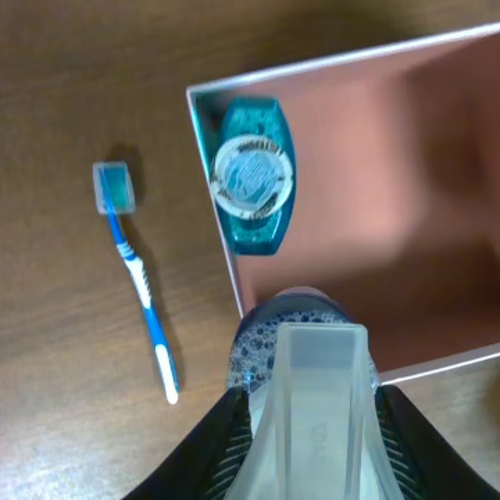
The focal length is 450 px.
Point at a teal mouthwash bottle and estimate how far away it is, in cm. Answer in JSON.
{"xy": [253, 165], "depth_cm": 16.5}
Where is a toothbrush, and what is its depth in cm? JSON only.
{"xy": [111, 185], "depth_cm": 32.1}
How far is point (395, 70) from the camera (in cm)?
31.0
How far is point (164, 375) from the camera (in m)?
0.351
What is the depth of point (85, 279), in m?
0.341
